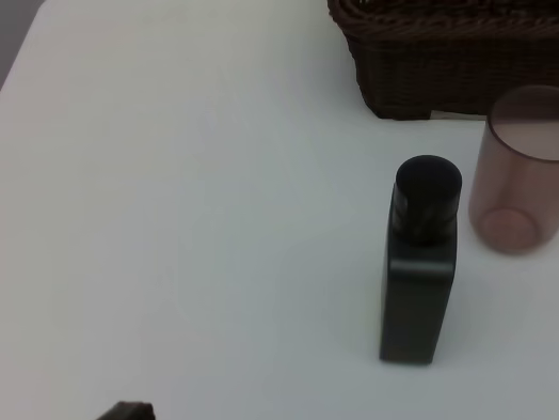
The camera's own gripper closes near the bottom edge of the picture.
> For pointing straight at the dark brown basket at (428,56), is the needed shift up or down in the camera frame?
up
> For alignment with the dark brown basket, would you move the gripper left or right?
right
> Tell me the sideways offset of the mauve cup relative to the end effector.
right by 12.0 cm
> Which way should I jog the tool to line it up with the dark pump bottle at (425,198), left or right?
right
